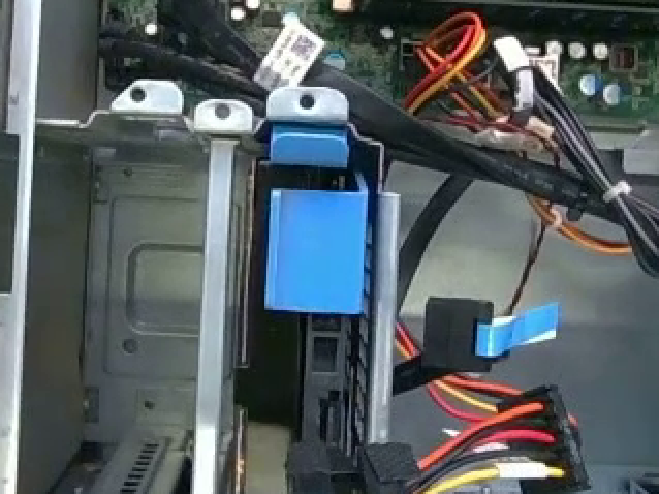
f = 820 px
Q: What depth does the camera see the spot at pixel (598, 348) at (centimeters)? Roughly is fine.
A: 34 cm
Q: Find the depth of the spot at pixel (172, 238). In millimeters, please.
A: 326 mm
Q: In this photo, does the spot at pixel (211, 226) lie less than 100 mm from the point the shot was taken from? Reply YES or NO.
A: NO
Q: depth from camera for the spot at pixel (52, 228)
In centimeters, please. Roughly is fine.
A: 27 cm
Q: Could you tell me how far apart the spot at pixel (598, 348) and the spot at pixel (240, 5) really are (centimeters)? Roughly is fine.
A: 20 cm
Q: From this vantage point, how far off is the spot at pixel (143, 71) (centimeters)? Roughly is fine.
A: 29 cm
